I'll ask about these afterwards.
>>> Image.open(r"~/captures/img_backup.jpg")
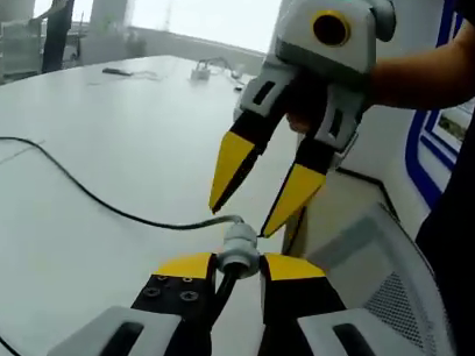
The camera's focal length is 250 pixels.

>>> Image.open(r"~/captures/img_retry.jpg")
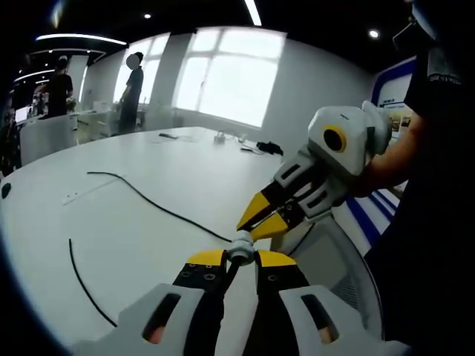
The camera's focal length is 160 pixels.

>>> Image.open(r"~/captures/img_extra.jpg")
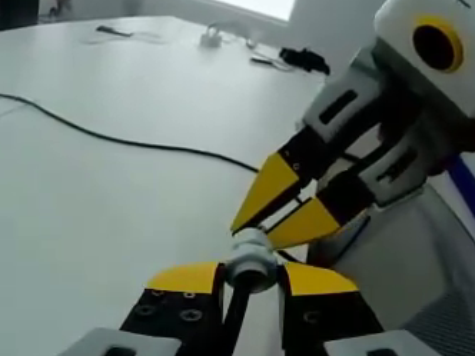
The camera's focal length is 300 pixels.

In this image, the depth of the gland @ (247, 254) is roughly 12.0 cm.
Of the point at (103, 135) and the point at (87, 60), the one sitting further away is the point at (87, 60).
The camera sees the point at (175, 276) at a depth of 10.0 cm.
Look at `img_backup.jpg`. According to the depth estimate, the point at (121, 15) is 228.3 cm from the camera.
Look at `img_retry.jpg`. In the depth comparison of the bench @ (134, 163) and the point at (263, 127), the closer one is the bench @ (134, 163).
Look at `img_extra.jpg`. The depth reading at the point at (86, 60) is 77.2 cm.
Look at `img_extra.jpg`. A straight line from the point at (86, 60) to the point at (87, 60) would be 0.6 cm long.
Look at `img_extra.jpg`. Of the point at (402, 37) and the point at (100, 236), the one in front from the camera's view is the point at (402, 37).
